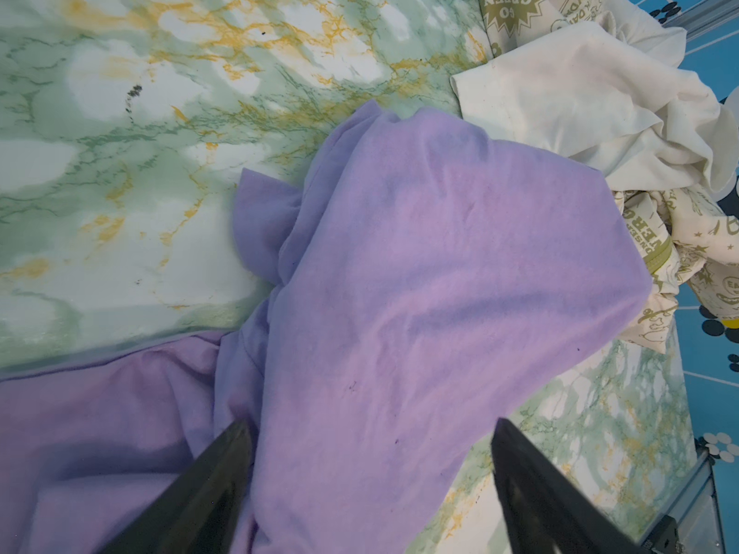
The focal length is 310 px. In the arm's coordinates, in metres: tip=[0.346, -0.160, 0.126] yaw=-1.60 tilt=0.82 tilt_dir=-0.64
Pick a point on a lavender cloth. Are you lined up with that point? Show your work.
Lavender cloth: at (450, 260)
Spot straight below the gripper: (291, 392)
Error right in the picture ~ 0.090 m
Error up in the picture ~ 0.066 m
Picture right, in the arm's axes = (cos(yaw), sin(yaw)) = (cos(-1.60), sin(-1.60)) = (-0.029, -1.000)
Picture up, in the arm's axes = (-sin(yaw), cos(yaw)) = (1.000, -0.029)
Move = error right * picture right + error up * picture up = 0.090 * (-0.029, -1.000) + 0.066 * (1.000, -0.029) = (0.063, -0.092) m
Goal = tip + move = (0.346, -0.160) + (0.063, -0.092) = (0.409, -0.252) m
Distance to move = sqrt(0.063**2 + (-0.092)**2) = 0.112 m
Lined up (within 0.02 m)? 0.112 >= 0.02, so no
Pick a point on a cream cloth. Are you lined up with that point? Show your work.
Cream cloth: at (588, 95)
Spot straight below the gripper: (291, 392)
Error right in the picture ~ 0.296 m
Error up in the picture ~ 0.245 m
Picture right, in the arm's axes = (cos(yaw), sin(yaw)) = (cos(-1.60), sin(-1.60)) = (-0.029, -1.000)
Picture up, in the arm's axes = (-sin(yaw), cos(yaw)) = (1.000, -0.029)
Move = error right * picture right + error up * picture up = 0.296 * (-0.029, -1.000) + 0.245 * (1.000, -0.029) = (0.236, -0.303) m
Goal = tip + move = (0.346, -0.160) + (0.236, -0.303) = (0.582, -0.463) m
Distance to move = sqrt(0.236**2 + (-0.303)**2) = 0.384 m
Lined up (within 0.02 m)? 0.384 >= 0.02, so no
